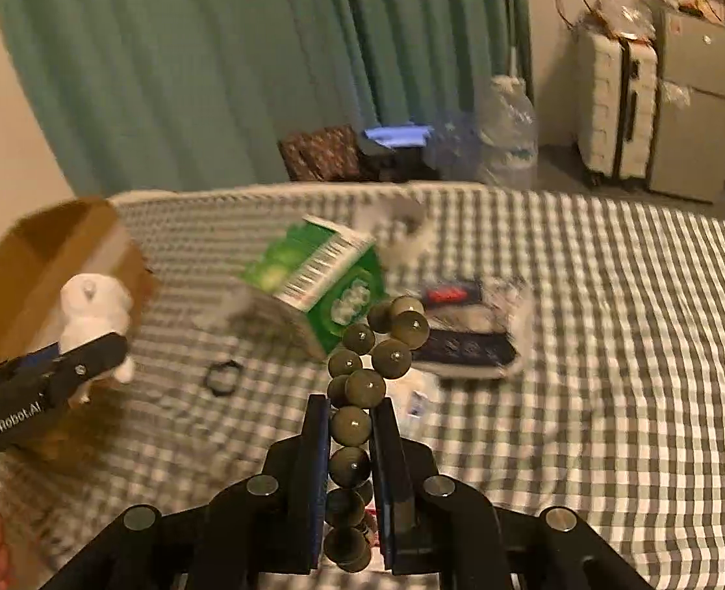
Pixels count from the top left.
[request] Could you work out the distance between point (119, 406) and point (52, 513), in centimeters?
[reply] 14.4
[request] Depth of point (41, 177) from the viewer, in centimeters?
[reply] 57.0
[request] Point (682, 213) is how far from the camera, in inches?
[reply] 14.5
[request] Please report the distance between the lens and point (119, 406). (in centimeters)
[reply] 35.0
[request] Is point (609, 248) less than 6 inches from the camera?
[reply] No.
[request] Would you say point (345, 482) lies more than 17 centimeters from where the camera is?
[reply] No.
